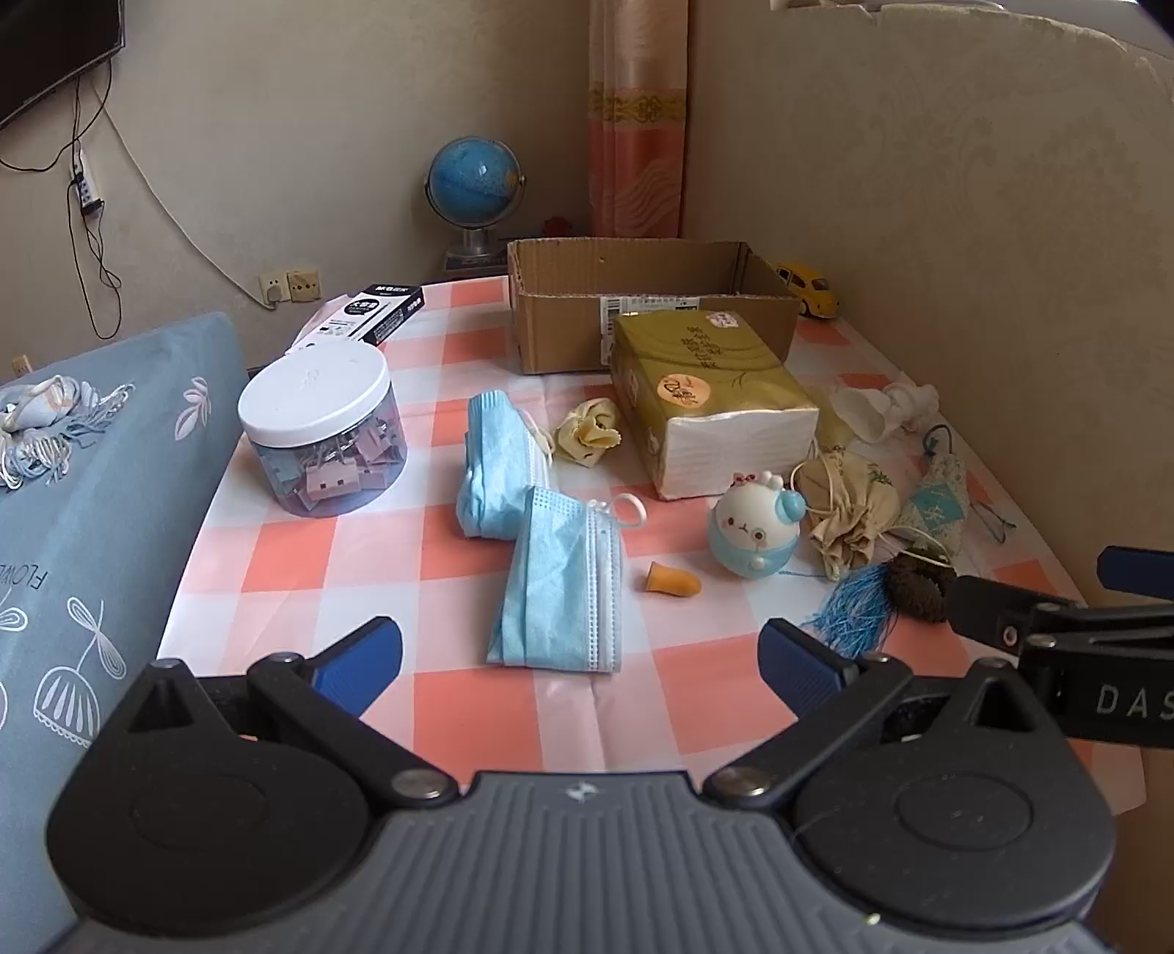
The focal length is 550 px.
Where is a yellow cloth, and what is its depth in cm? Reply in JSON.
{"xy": [585, 432], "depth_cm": 31.6}
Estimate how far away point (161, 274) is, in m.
1.086
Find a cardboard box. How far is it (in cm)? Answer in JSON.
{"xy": [564, 282], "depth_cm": 49.2}
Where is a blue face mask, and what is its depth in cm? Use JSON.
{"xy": [564, 597], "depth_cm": 23.7}
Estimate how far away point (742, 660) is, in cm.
23.9
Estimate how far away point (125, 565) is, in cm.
51.4
